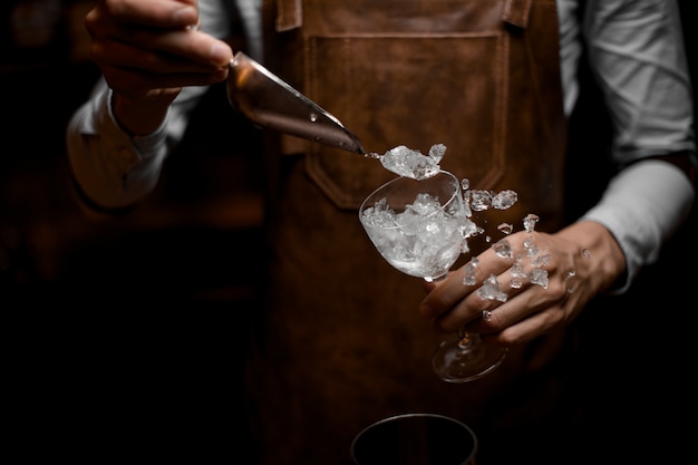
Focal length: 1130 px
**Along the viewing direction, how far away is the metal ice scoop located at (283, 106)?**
around 93.8 cm

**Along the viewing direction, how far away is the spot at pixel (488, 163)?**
around 122.2 cm

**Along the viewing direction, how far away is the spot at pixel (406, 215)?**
around 99.2 cm

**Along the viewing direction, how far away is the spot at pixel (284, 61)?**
around 122.8 cm

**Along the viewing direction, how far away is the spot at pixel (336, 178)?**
around 122.8 cm

